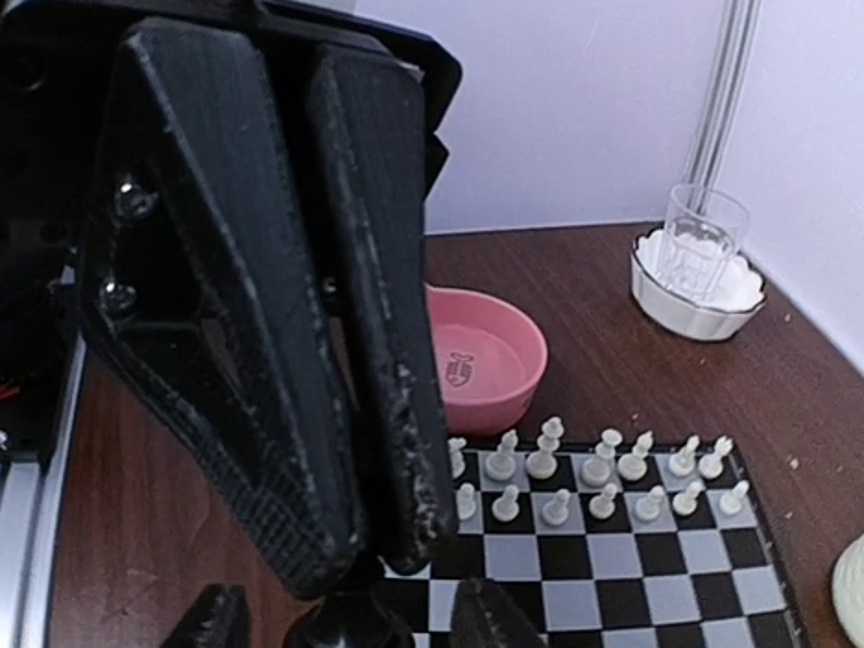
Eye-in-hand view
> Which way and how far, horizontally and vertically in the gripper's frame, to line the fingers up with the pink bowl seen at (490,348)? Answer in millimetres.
113 millimetres right, then 156 millimetres down
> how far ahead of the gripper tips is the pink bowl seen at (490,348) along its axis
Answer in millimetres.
355 millimetres
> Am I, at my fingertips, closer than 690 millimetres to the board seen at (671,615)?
yes
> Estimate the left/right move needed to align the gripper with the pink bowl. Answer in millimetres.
113 millimetres right
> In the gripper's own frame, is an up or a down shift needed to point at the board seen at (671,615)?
down
